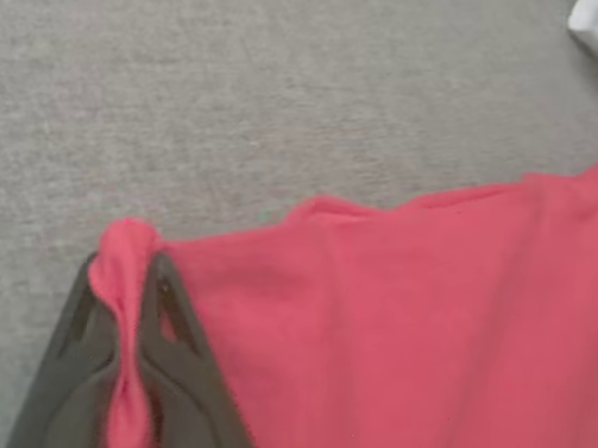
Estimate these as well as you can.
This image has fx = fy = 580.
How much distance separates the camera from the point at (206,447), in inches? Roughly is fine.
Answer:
3
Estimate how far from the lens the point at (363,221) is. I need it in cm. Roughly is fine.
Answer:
15
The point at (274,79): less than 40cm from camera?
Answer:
Yes
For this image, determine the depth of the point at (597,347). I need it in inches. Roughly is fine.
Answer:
7
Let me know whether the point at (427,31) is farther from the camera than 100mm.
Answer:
Yes
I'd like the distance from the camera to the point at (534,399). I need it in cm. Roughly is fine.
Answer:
16
